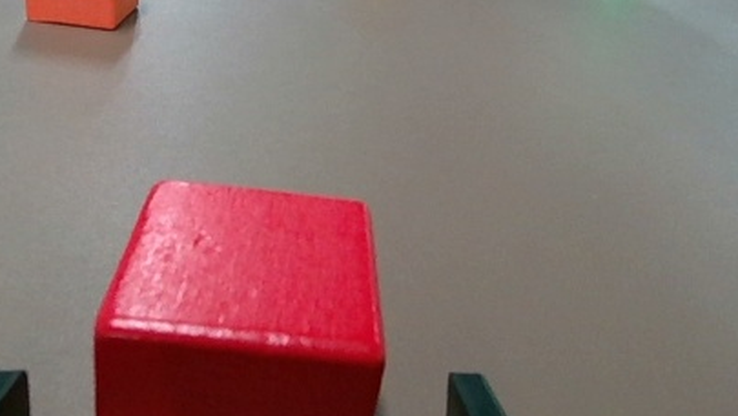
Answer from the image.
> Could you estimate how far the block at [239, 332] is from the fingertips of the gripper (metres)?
About 0.052 m.
